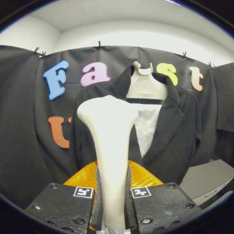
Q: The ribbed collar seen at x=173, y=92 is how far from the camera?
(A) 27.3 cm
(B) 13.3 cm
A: A
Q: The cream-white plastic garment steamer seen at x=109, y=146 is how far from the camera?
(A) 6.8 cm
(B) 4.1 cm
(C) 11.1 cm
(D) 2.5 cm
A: C
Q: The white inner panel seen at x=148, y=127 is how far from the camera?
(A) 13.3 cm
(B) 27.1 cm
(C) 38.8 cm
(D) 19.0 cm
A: B
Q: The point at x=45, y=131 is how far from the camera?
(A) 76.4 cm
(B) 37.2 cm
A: A
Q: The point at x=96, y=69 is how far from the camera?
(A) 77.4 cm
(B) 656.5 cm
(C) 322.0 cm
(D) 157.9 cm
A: A
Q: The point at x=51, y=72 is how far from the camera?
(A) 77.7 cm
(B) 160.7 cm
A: A
